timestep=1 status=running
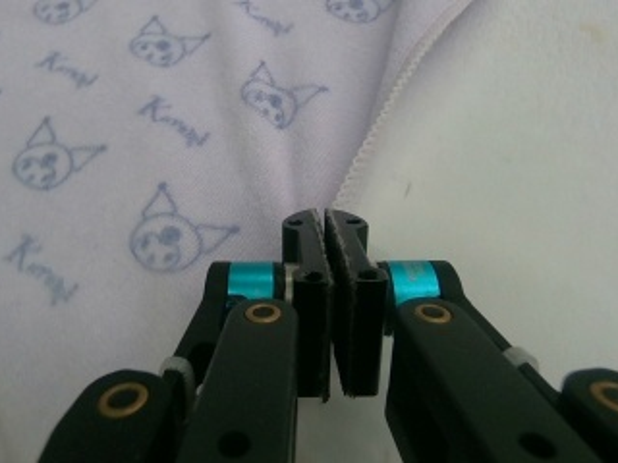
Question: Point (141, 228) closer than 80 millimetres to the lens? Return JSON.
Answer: {"value": false}

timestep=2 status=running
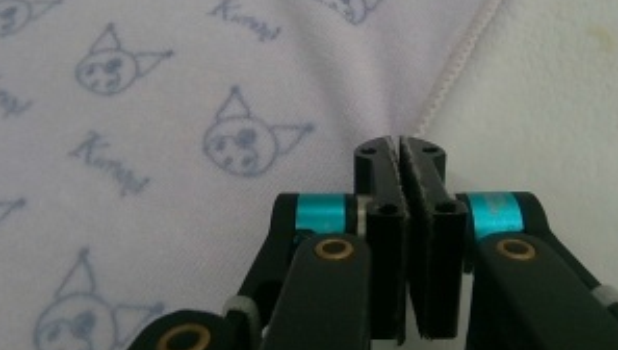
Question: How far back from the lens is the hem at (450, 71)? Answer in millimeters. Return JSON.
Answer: {"value_mm": 130}

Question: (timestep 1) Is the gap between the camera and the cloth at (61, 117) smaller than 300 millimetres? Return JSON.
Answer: {"value": true}

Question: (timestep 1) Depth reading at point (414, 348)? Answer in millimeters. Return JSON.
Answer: {"value_mm": 65}

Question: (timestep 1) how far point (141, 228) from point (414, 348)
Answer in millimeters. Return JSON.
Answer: {"value_mm": 94}

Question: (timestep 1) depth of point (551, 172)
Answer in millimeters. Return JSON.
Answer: {"value_mm": 131}

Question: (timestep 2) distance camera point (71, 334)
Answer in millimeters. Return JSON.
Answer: {"value_mm": 119}

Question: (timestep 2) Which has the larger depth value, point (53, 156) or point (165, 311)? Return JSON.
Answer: {"value": "point (53, 156)"}

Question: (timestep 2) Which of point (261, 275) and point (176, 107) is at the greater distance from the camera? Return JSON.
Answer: {"value": "point (176, 107)"}

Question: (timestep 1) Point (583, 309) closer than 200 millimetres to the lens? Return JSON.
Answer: {"value": true}

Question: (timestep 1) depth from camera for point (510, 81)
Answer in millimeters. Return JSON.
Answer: {"value_mm": 149}

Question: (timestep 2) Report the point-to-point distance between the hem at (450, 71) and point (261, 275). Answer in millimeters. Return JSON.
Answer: {"value_mm": 88}

